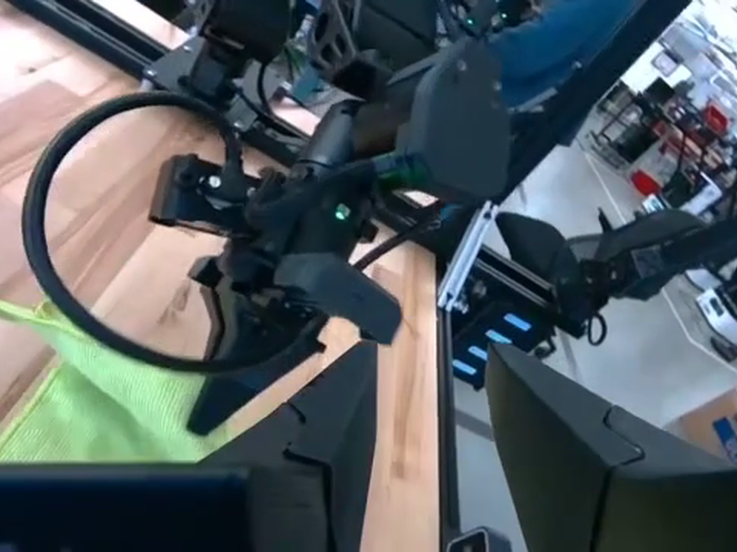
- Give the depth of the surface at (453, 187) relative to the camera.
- 0.7 feet
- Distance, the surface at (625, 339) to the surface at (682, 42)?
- 10.1 feet
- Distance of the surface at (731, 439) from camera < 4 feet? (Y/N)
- N
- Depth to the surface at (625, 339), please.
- 10.3 feet
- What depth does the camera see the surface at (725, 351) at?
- 12.8 feet
